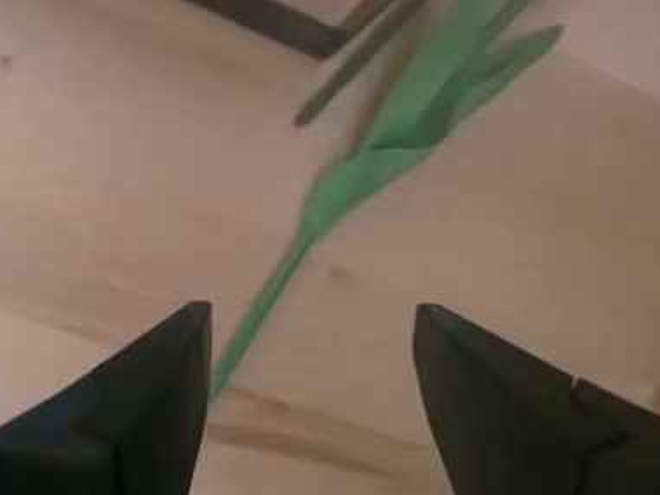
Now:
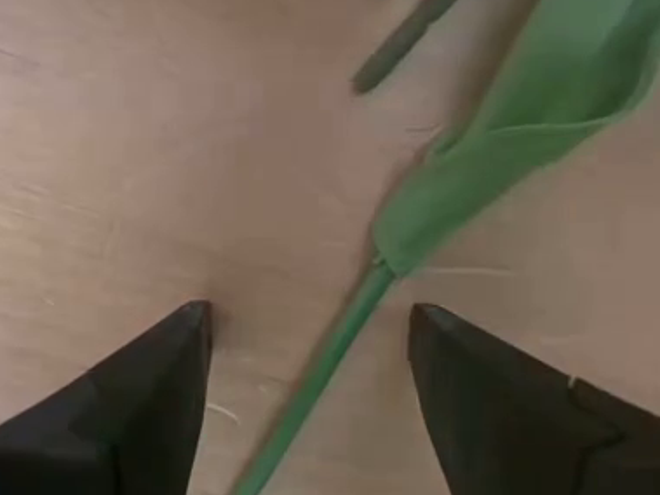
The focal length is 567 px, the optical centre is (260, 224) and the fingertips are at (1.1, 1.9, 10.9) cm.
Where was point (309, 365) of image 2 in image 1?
[263, 290]
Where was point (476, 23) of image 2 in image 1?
[366, 89]
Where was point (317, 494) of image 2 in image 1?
[268, 374]
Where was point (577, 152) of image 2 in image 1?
[423, 166]
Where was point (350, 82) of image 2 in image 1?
[292, 120]
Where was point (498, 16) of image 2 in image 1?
[377, 86]
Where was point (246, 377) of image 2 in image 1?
[223, 294]
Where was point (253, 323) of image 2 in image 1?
[229, 262]
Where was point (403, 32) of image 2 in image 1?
[324, 92]
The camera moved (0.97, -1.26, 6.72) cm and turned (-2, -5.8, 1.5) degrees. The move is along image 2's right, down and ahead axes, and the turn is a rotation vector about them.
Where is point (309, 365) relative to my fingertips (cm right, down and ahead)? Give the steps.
In image 1: (263, 290)
Lens distortion: small
Without the rotation = (263, 290) rotated by (2, 5.8, -1.5) degrees = (322, 269)
Shift in y = 269 - 365 = -96 px
Pixels from centre = 269 - 224 = 45 px
Depth = (focal length × move down - pixels from centre × move ahead) / shift = (567 × (-1.26) - 45 × 6.72) / (-96) = (-714.42 - 302.4) / (-96) = -1016.82 / (-96) = 10.6 cm
Right of the camera = (x - centre x) × depth / focal length = (309 - 260) × 10.6 / 567 = 0.9 cm
Down from the camera = (y - centre y) × depth / focal length = (365 - 224) × 10.6 / 567 = 2.6 cm
From the fingertips = (right, down, depth) - fingertips = (0.9, 2.6, 10.6) - (1.1, 1.9, 10.9) = (-0.2, 0.7, -0.3) cm
Between the fingers? yes
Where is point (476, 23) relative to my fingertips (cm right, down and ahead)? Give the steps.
In image 1: (366, 89)
Lens distortion: small
Without the rotation = (366, 89) rotated by (2, 5.8, -1.5) degrees = (424, 61)
Shift in x = 424 - 476 = -52 px
Pixels from centre = 424 - 260 = 164 px
Depth = (focal length × move right - pixels from centre × move ahead) / shift = (567 × 0.97 - 164 × 6.72) / (-52) = (549.99 - 1102.08) / (-52) = -552.09 / (-52) = 10.6 cm
Right of the camera = (x - centre x) × depth / focal length = (476 - 260) × 10.6 / 567 = 4.0 cm
Down from the camera = (y - centre y) × depth / focal length = (23 - 224) × 10.6 / 567 = -3.8 cm
From the fingertips = (right, down, depth) - fingertips = (4.0, -3.8, 10.6) - (1.1, 1.9, 10.9) = (2.9, -5.7, -0.3) cm
Between the fingers? no
